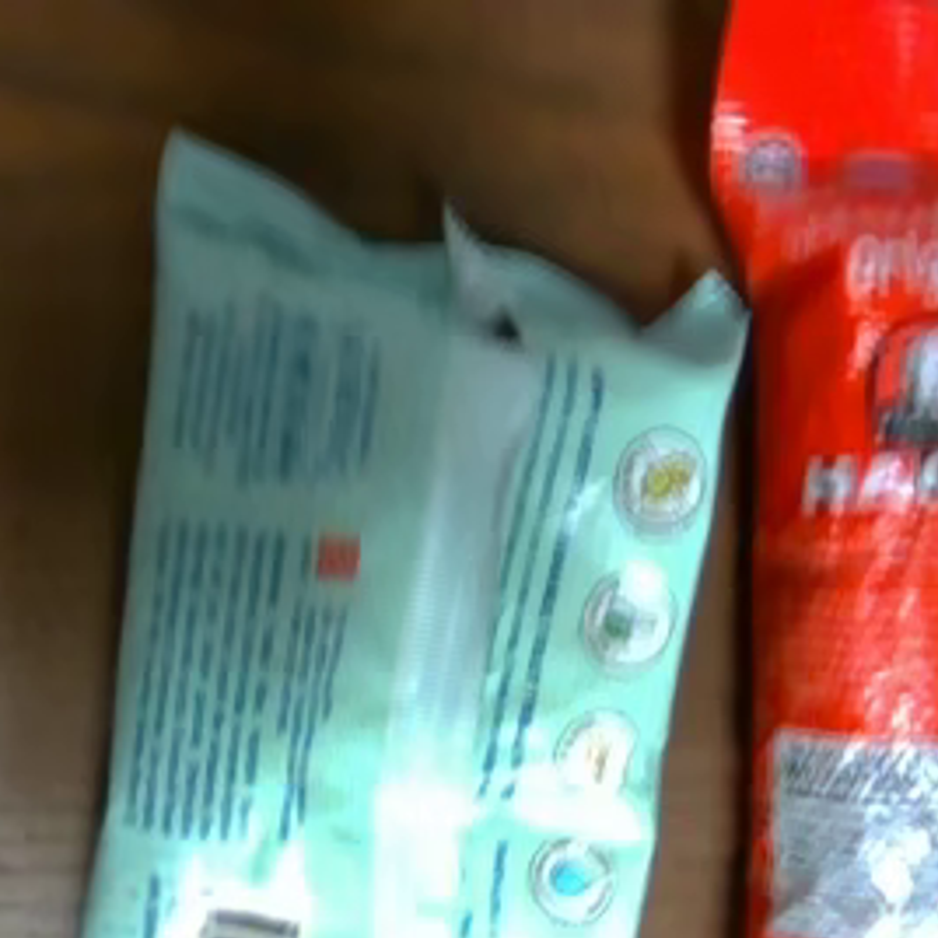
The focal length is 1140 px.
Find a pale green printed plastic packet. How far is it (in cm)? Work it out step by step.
Position in the image: (435, 442)
Edges: (123, 637), (668, 708)
Size in the image = sqrt((668 - 123)^2 + (708 - 637)^2) = 550 px
True size ≈ 7.4 cm
Distance from the camera = focal length * true size / size in the image = 1140 * 7.4 / 550 = 15.3 cm
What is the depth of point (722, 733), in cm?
17.8
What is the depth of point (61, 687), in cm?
16.2
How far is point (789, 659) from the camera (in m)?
0.161
